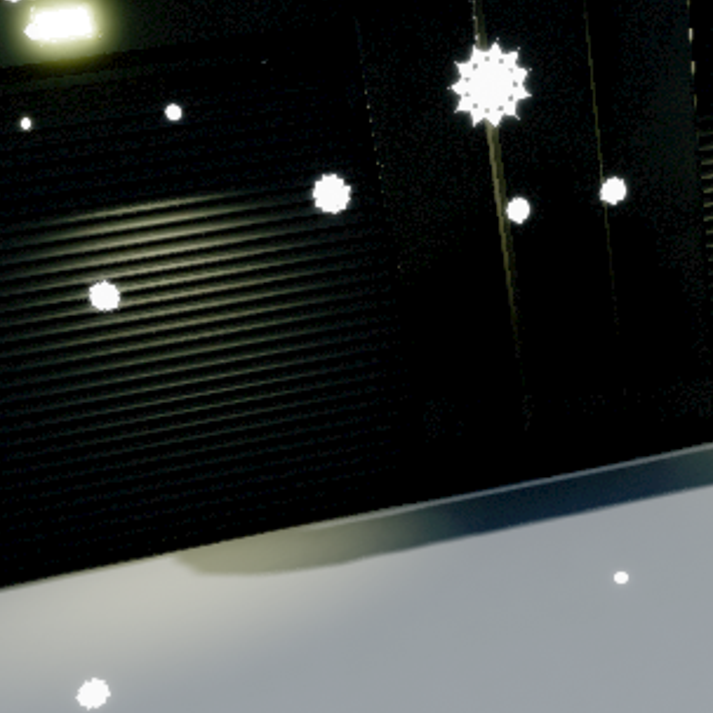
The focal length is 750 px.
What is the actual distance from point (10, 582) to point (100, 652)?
286 centimetres

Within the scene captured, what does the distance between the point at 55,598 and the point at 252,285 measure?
10.9ft

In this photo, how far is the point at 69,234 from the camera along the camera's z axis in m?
7.24

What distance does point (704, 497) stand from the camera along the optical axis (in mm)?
5905

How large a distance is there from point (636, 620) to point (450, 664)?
3.70ft

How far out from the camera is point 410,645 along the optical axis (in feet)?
14.3

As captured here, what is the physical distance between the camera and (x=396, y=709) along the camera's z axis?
12.2ft

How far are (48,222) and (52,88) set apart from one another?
3.84 feet

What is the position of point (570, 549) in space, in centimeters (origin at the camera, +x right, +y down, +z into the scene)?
(159, 144, 535)

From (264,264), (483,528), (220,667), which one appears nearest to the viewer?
(220,667)

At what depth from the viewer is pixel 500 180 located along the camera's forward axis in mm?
7022

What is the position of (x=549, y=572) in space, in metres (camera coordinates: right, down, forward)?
(1.34, 1.52, 5.00)

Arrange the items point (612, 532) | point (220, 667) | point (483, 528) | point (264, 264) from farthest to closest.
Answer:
point (264, 264) → point (483, 528) → point (612, 532) → point (220, 667)

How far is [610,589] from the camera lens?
4602 millimetres

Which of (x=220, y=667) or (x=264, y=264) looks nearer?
(x=220, y=667)

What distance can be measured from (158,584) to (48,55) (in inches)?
178

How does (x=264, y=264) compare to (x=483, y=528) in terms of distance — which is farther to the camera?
(x=264, y=264)

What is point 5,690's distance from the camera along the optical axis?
15.7ft

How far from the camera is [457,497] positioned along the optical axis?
712cm

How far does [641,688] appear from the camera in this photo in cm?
349

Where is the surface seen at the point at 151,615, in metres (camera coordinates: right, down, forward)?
(-1.54, 1.99, 5.60)

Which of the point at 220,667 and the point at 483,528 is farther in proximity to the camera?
the point at 483,528

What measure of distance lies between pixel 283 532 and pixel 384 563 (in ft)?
5.09
